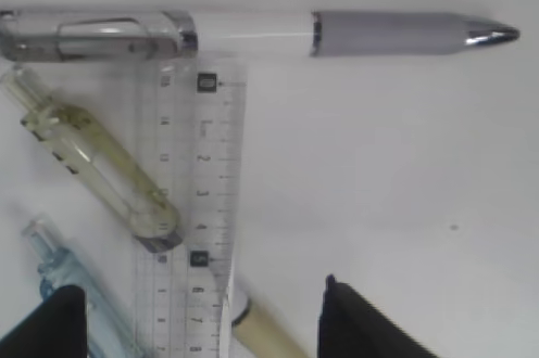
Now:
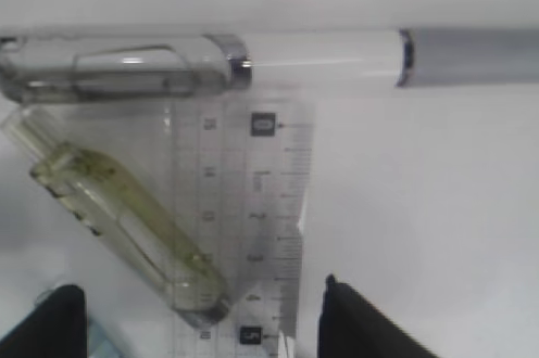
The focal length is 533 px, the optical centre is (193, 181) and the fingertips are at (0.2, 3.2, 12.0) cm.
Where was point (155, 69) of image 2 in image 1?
[123, 37]
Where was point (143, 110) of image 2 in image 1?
[113, 70]
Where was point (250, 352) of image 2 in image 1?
[199, 273]
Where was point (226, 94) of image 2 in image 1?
[178, 59]
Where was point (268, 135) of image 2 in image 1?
[211, 91]
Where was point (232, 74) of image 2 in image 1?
[182, 43]
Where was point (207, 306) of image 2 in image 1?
[164, 234]
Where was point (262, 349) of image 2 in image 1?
[209, 271]
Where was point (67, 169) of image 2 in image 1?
[51, 118]
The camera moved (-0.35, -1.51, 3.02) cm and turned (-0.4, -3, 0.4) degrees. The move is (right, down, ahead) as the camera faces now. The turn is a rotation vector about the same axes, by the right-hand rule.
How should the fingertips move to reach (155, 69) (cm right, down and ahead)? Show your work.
Match in image 1: (123, 37)
Lens distortion: small
With the camera's turn undone = (123, 37) rotated by (0.4, 3, -0.4) degrees = (150, 34)
Shift in y = 34 - 69 = -35 px
Pixels from centre = 34 - 181 = -147 px
Depth = (focal length * move down - pixels from centre * move ahead) / shift = (533 * (-1.51) - (-147) * 3.02) / (-35) = (-804.83 - (-443.94)) / (-35) = -360.89 / (-35) = 10.3 cm
Right of the camera = (x - centre x) * depth / focal length = (155 - 193) * 10.3 / 533 = -0.7 cm
Down from the camera = (y - centre y) * depth / focal length = (69 - 181) * 10.3 / 533 = -2.2 cm
From the fingertips = (right, down, depth) - fingertips = (-0.7, -2.2, 10.3) - (0.2, 3.2, 12.0) = (-0.9, -5.4, -1.7) cm
Between the fingers? no
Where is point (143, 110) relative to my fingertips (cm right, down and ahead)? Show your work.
Match in image 1: (113, 70)
Lens distortion: small
With the camera's turn undone = (113, 70) rotated by (0.4, 3, -0.4) degrees = (140, 67)
Shift in y = 67 - 110 = -43 px
Pixels from centre = 67 - 181 = -114 px
Depth = (focal length * move down - pixels from centre * move ahead) / shift = (533 * (-1.51) - (-114) * 3.02) / (-43) = (-804.83 - (-344.28)) / (-43) = -460.55 / (-43) = 10.7 cm
Right of the camera = (x - centre x) * depth / focal length = (143 - 193) * 10.7 / 533 = -1.0 cm
Down from the camera = (y - centre y) * depth / focal length = (110 - 181) * 10.7 / 533 = -1.4 cm
From the fingertips = (right, down, depth) - fingertips = (-1.0, -1.4, 10.7) - (0.2, 3.2, 12.0) = (-1.2, -4.6, -1.3) cm
Between the fingers? no
